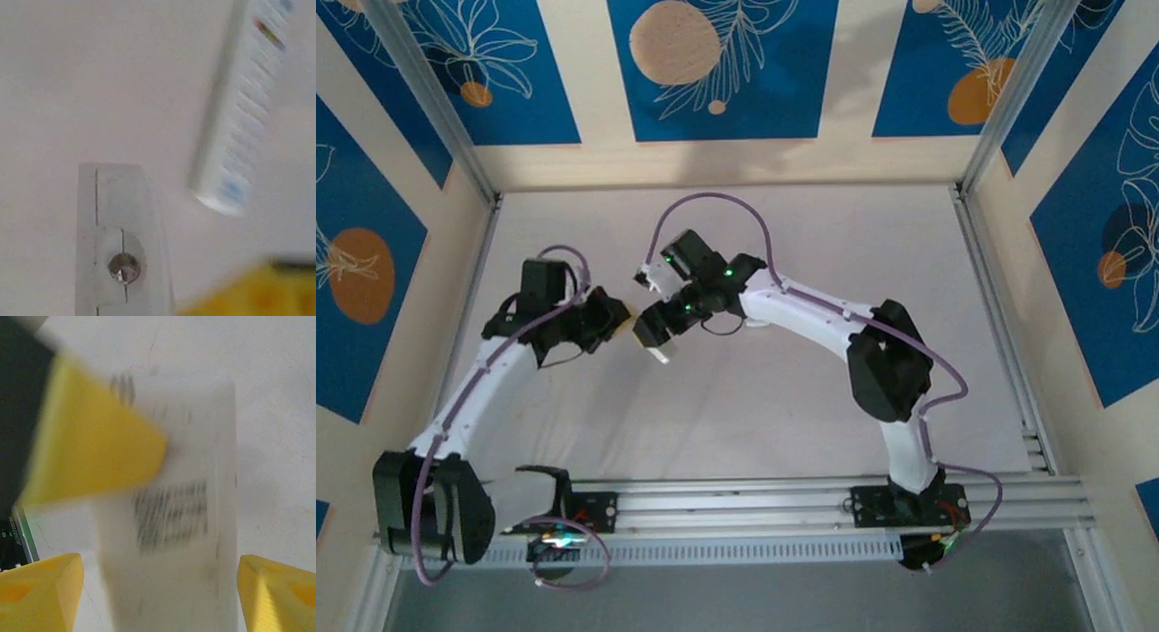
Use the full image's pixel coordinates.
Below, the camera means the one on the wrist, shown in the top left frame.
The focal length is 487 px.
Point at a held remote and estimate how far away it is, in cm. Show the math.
Location: (120, 296)
Edges: (75, 304), (174, 304)
Apparent span = 174 − 75 = 99 px
Physical span ≈ 1.6 cm
Depth = focal length × physical span / apparent span = 487 × 1.6 / 99 = 7.9 cm
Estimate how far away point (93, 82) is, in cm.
27.5
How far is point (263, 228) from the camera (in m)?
0.45
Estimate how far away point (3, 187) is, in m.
0.24
